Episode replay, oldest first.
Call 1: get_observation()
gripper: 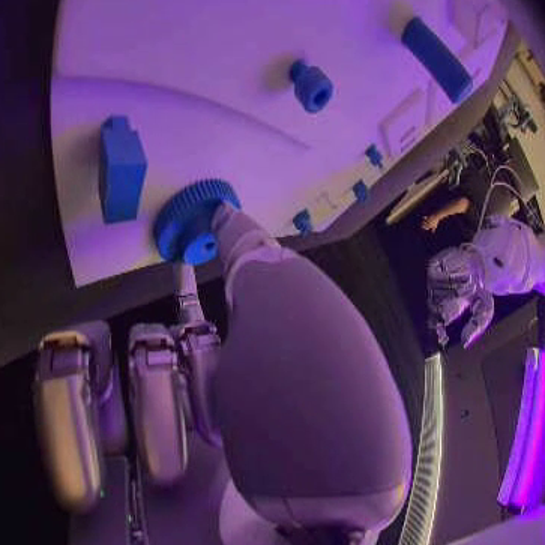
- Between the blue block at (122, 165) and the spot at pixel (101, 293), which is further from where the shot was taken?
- the spot at pixel (101, 293)
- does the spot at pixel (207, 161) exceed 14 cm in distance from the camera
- no
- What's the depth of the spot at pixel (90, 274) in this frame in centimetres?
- 9.7 cm
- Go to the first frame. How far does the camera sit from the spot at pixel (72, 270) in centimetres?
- 8.4 cm
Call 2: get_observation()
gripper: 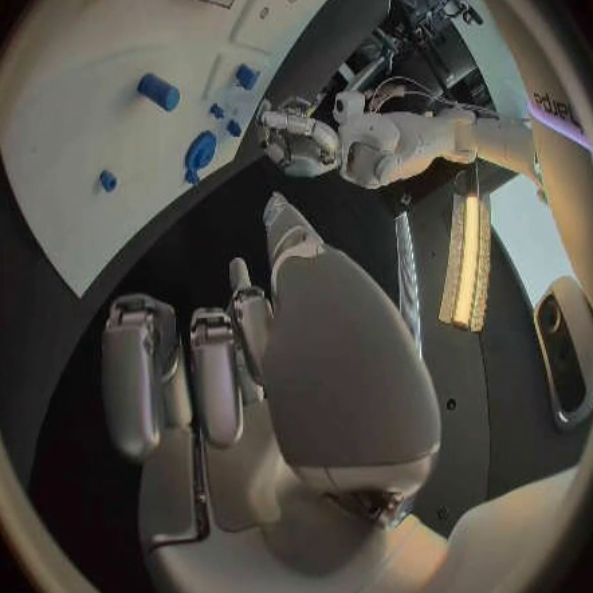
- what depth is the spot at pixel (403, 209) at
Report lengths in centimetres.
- 243.3 cm
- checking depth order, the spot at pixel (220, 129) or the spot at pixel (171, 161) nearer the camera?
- the spot at pixel (171, 161)
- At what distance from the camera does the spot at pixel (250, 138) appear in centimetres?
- 39.1 cm
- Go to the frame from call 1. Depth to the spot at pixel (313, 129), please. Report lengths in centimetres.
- 12.6 cm
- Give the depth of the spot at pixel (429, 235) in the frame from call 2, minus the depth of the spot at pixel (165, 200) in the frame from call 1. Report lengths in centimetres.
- 176.5 cm
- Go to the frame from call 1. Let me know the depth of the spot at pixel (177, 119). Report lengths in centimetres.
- 6.8 cm
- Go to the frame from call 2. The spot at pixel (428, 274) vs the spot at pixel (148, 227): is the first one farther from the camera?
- yes
